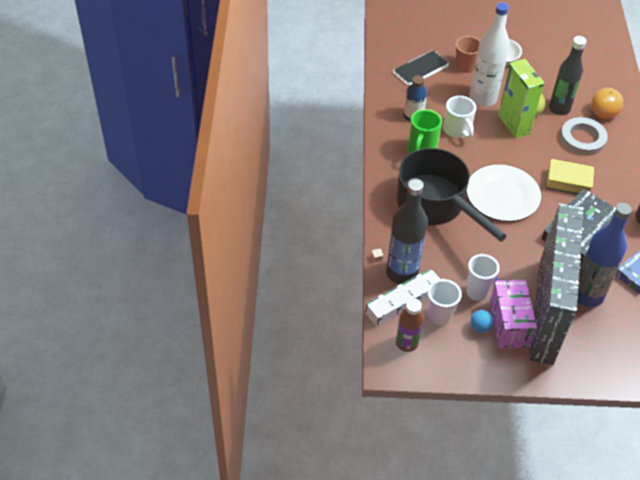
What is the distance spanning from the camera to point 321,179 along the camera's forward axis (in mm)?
3521

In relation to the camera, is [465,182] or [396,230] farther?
[465,182]

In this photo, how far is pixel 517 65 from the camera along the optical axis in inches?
95.22

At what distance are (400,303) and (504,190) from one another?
467 mm

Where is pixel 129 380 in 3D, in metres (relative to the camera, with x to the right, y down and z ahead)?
(-0.589, 0.435, 2.974)

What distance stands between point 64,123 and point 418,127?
1783mm

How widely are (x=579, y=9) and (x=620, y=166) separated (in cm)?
63.7

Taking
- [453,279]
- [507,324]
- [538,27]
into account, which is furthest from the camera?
[538,27]

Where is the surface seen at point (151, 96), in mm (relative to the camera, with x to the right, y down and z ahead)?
(-526, -448, 2998)

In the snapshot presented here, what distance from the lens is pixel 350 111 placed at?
147.63 inches

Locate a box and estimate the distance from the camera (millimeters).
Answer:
(557, 284), 1954 millimeters

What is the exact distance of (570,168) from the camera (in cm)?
239.3

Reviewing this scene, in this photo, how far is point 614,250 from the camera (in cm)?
202.4

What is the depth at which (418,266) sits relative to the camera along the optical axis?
217.3 centimetres

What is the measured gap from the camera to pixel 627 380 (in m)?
2.06

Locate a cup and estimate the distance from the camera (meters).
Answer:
(481,276), 2.183 meters

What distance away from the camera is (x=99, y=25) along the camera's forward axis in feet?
9.64

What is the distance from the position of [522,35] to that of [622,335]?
1.03 meters

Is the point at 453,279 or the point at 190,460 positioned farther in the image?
the point at 190,460
